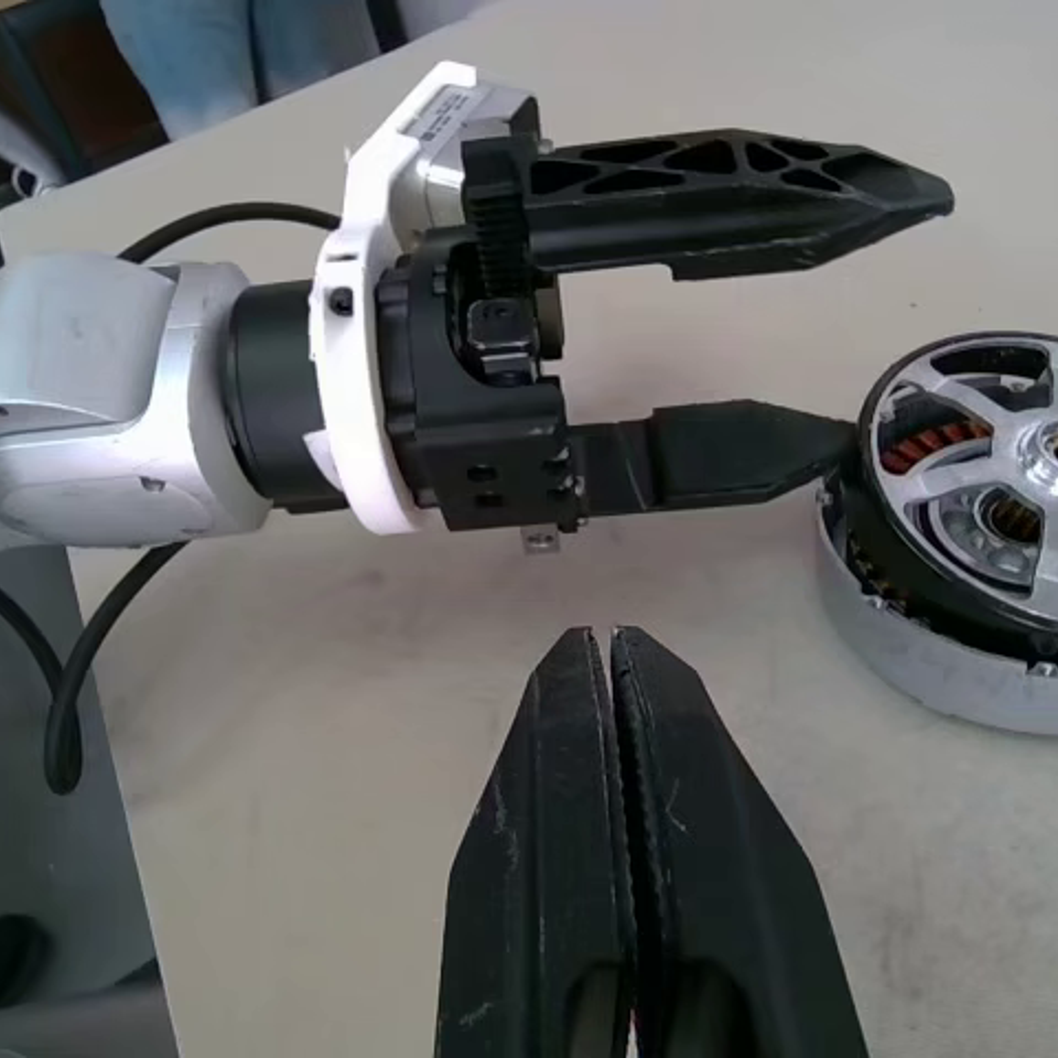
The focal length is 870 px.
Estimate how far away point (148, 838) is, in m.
0.230
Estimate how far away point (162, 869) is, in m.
0.223
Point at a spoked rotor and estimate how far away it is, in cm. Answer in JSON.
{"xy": [1054, 461], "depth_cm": 18.4}
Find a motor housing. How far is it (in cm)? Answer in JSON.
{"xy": [962, 657], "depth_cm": 17.6}
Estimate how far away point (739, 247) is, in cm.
14.7
